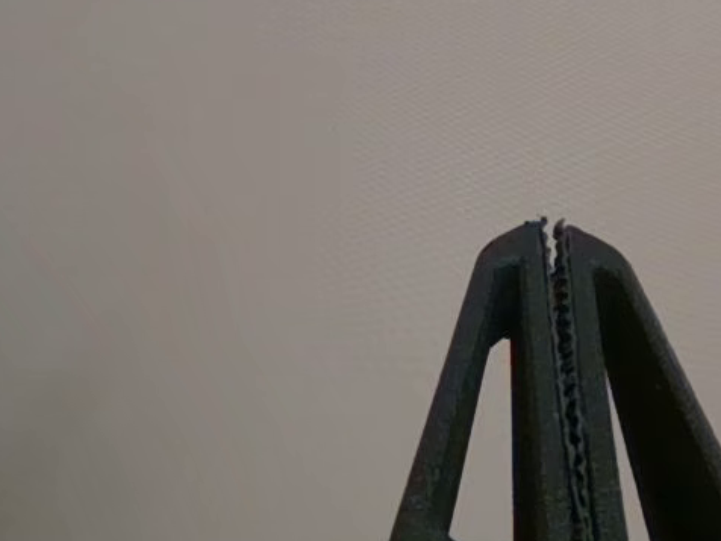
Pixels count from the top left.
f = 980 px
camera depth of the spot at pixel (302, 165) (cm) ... 42.7
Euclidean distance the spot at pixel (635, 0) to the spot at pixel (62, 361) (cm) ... 32.1
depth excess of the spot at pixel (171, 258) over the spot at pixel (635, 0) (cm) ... 7.9
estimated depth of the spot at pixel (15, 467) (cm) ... 56.0
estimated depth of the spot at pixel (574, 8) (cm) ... 38.2
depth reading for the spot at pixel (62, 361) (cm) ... 50.2
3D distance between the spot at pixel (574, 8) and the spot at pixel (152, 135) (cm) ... 18.0
